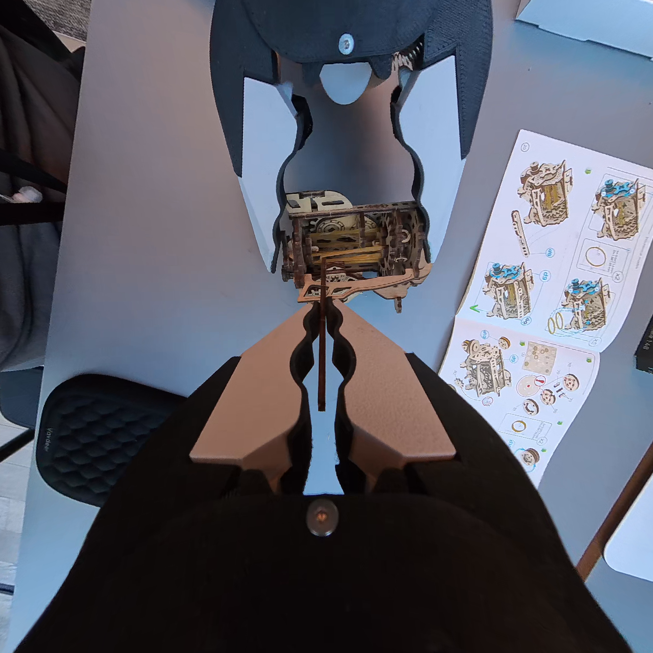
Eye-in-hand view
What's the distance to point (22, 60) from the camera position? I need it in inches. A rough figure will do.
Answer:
Around 9 inches
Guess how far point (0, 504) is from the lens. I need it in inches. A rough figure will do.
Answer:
Around 44 inches
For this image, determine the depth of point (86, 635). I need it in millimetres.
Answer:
Around 38 millimetres
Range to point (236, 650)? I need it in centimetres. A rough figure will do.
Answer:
Around 4 centimetres
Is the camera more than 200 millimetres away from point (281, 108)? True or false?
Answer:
False
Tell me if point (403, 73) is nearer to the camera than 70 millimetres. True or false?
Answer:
False
